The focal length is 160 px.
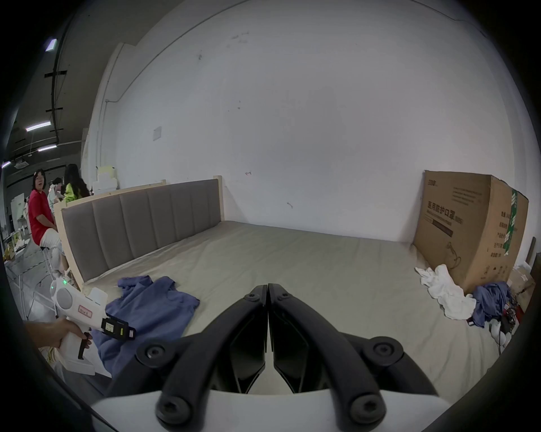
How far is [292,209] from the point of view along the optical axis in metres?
1.115

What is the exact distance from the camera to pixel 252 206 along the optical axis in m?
1.235

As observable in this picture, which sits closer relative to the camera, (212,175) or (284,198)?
(284,198)

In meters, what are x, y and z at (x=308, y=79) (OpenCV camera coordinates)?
(0.258, -0.946, 0.818)

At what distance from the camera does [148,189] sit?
0.697 m

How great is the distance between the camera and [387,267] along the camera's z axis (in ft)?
1.931

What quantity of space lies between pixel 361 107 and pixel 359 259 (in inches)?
35.92

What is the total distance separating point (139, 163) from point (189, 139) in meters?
1.391

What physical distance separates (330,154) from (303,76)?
61.6cm

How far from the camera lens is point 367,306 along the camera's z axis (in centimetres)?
39.9

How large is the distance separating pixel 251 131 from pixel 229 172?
1.227 ft

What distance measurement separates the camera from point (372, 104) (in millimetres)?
713

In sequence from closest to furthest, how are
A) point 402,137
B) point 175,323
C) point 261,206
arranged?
point 175,323, point 402,137, point 261,206

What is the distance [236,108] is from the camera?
3.532 feet

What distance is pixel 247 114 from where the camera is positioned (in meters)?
1.057

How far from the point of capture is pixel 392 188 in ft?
2.651

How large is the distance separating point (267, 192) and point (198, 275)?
76.3 cm

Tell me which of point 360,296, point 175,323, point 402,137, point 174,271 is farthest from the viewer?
point 402,137

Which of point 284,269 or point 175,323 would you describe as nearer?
point 175,323

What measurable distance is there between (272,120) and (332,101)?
0.439m

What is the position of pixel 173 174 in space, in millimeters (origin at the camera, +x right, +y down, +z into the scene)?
(-1084, -466, 1538)

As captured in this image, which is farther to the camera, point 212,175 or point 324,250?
point 212,175

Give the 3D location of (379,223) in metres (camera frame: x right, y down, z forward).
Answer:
(0.709, 0.045, 0.894)
